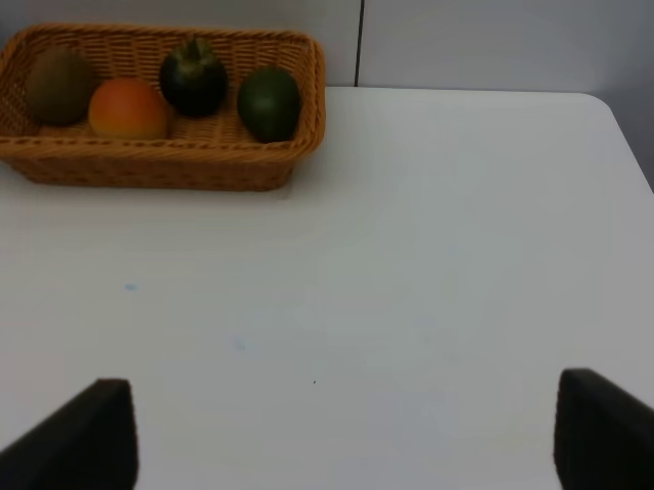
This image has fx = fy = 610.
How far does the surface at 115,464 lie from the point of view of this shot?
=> 0.118 m
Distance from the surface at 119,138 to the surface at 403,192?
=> 0.255 m
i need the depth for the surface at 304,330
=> 0.458 m
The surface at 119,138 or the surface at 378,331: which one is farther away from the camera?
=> The surface at 119,138
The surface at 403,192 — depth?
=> 0.568 m
